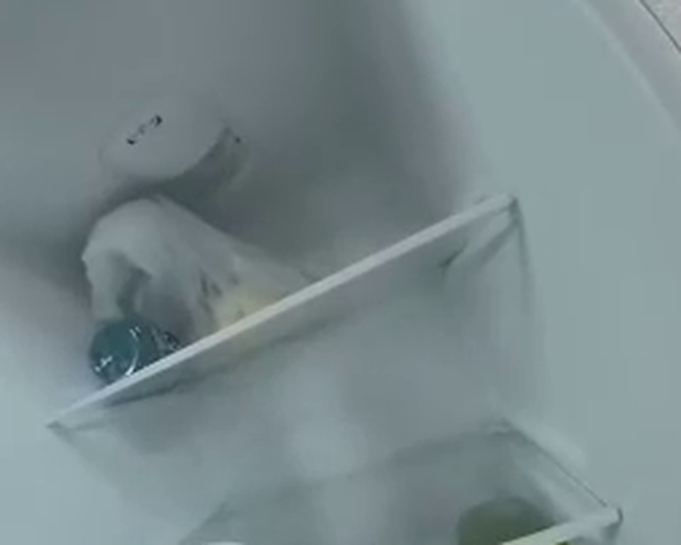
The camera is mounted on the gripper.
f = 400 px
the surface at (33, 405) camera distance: 10.9 in.
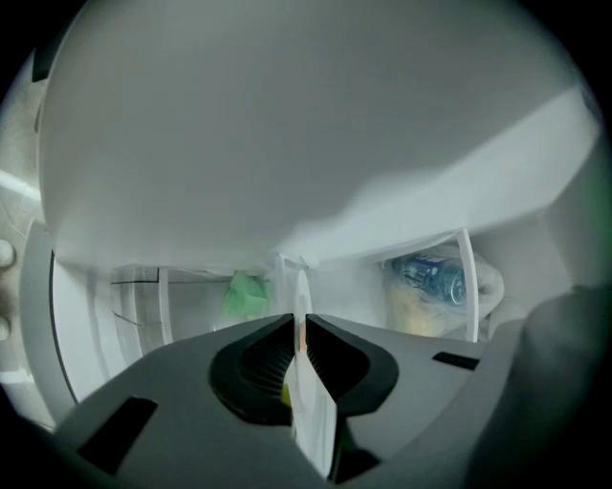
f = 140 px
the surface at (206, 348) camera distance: 2.1 in.
